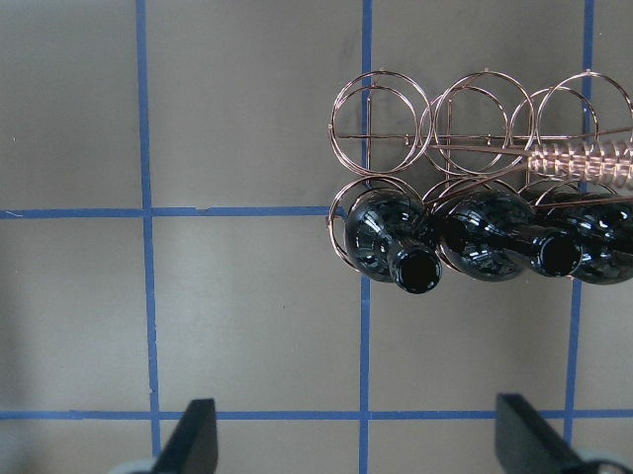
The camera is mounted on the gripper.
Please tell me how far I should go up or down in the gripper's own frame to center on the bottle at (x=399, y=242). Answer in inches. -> up by 1.6
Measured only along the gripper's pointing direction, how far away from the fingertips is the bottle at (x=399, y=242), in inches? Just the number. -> 5.1
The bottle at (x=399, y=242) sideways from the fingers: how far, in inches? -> right by 1.5
